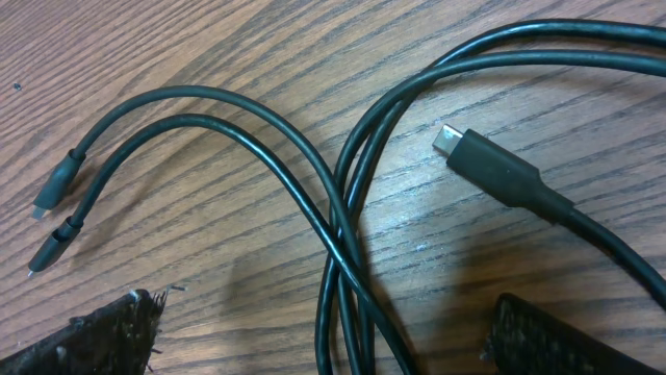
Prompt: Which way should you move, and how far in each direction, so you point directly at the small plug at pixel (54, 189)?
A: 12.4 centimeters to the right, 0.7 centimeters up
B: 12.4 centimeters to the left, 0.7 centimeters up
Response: B: 12.4 centimeters to the left, 0.7 centimeters up

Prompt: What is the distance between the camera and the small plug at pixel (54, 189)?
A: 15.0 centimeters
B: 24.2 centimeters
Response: A: 15.0 centimeters

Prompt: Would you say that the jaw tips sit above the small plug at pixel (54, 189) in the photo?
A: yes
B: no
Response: B: no

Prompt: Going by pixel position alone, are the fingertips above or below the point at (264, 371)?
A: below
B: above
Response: B: above

